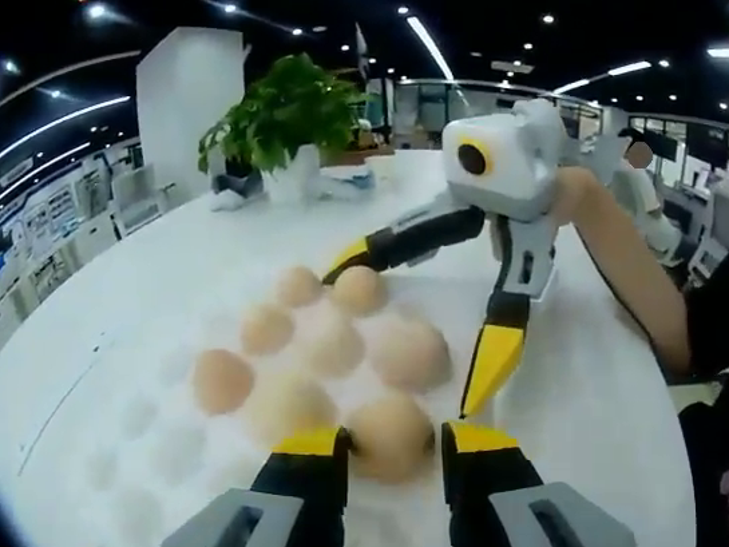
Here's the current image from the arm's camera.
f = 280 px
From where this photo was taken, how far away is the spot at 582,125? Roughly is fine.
The depth of the spot at 582,125 is 384 centimetres.

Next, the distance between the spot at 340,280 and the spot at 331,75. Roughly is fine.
The direct distance between the spot at 340,280 and the spot at 331,75 works out to 52 centimetres.

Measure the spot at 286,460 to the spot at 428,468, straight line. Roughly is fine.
A string stretched from the spot at 286,460 to the spot at 428,468 would measure 6 centimetres.

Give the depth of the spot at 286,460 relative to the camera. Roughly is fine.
The camera is separated from the spot at 286,460 by 7 centimetres.

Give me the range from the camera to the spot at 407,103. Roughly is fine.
The z-distance from the camera to the spot at 407,103 is 478 centimetres.

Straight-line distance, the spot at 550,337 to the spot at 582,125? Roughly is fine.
A straight line from the spot at 550,337 to the spot at 582,125 would be 633 centimetres long.

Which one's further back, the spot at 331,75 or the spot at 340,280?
As for the spot at 331,75 and the spot at 340,280, the farther away is the spot at 331,75.

